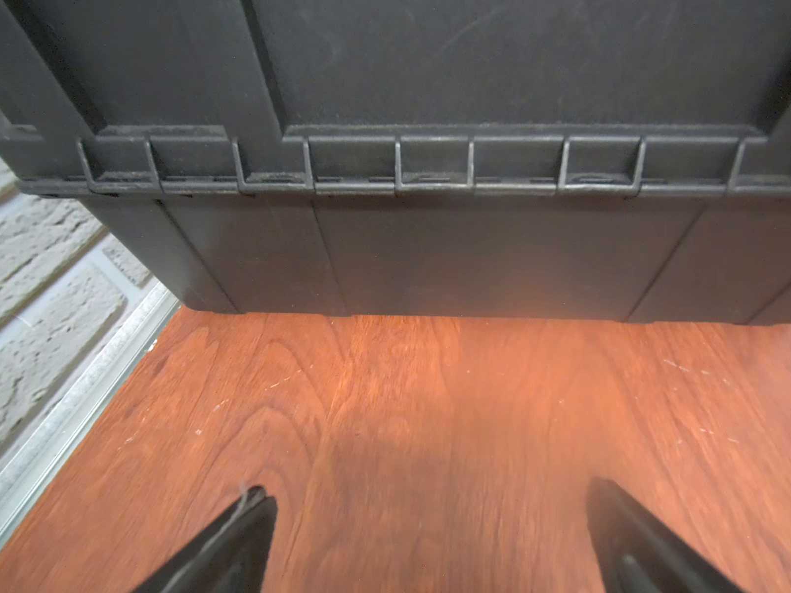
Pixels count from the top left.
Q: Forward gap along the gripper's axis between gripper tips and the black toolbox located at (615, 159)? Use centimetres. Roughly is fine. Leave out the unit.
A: 6
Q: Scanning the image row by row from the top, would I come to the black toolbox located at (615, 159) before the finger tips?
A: yes
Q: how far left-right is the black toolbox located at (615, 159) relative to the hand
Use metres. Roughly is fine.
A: right: 0.06
